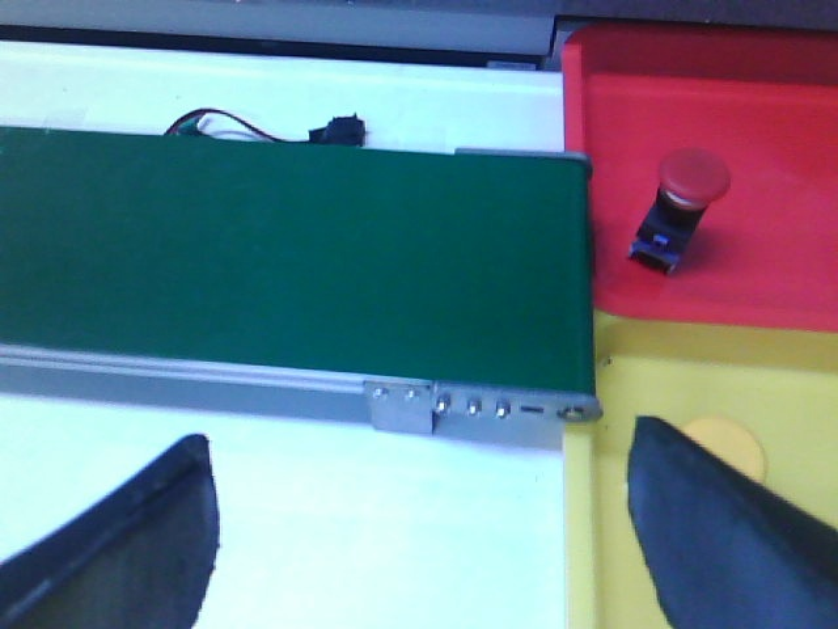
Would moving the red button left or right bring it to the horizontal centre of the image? left
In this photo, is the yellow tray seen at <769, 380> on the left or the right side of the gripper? right
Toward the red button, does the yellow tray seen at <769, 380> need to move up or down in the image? up
